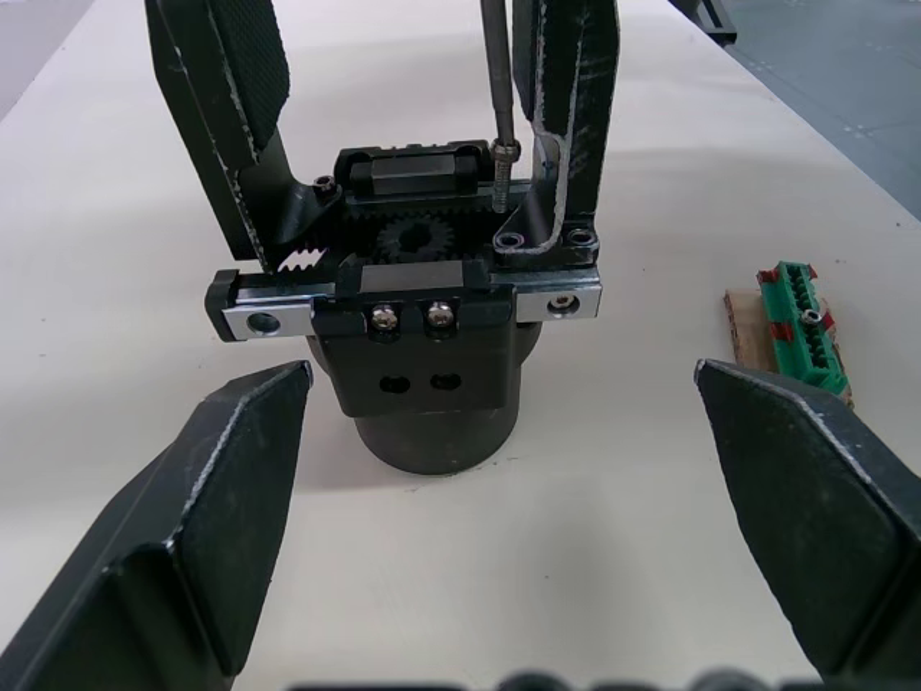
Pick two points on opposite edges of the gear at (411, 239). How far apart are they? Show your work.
Physical span: about 1.6 cm
Opposite edges: (377, 241), (453, 237)
Apparent span = sqrt((453 - 377)^2 + (241 - 237)^2) = 76 px
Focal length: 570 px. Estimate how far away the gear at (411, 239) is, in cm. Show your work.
Depth = focal length * physical span / apparent span = 570 * 1.6 / 76 = 12.0 cm
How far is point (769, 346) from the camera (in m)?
0.165
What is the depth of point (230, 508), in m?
0.068
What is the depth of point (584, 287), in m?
0.103
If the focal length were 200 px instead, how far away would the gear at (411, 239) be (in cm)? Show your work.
Depth = focal length * physical span / apparent span = 200 * 1.6 / 76 = 4.2 cm
